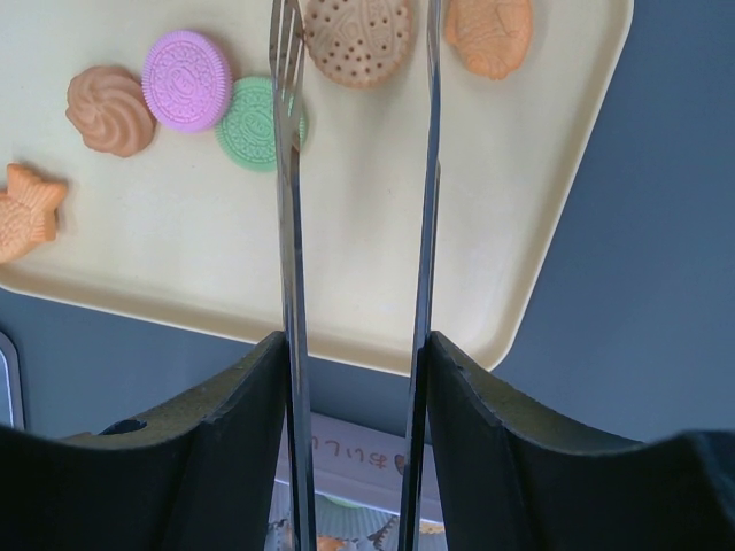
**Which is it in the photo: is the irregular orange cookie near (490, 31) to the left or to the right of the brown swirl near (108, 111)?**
right

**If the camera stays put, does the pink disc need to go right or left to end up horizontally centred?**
right

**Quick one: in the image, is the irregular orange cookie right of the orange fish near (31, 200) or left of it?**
right

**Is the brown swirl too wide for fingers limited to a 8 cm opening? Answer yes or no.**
no

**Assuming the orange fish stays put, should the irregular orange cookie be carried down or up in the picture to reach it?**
down

